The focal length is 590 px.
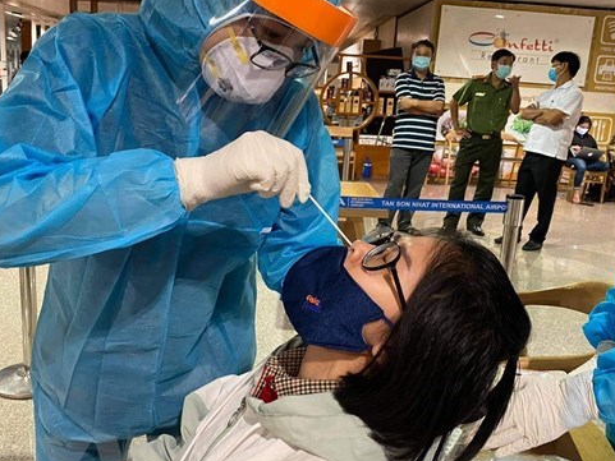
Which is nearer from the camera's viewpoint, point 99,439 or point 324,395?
point 324,395

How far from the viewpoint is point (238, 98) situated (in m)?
0.96

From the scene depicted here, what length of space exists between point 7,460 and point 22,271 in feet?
2.35

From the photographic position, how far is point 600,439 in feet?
4.04

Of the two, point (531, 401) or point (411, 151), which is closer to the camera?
point (531, 401)

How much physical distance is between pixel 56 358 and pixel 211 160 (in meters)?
0.45

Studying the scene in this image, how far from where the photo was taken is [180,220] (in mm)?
889

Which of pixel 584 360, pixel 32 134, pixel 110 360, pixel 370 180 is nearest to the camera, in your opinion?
pixel 32 134

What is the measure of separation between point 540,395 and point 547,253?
12.9ft

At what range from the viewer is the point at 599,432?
1266 millimetres

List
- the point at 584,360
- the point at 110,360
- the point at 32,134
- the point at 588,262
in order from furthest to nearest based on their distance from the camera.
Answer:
1. the point at 588,262
2. the point at 584,360
3. the point at 110,360
4. the point at 32,134

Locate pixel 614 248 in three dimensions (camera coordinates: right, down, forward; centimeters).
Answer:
(256, 15, 497)

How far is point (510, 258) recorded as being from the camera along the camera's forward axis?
7.89 feet

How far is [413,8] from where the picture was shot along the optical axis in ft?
30.8

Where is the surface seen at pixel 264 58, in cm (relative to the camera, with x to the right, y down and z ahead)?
(-7, -27, 94)

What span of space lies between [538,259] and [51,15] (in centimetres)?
1167

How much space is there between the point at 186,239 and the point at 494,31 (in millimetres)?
8513

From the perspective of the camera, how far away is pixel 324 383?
846mm

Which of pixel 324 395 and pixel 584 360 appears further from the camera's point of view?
pixel 584 360

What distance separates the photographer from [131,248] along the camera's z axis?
910 mm

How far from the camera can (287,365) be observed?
960 mm

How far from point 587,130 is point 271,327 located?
20.9ft

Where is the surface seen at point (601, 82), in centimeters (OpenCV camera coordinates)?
(437, -221, 886)
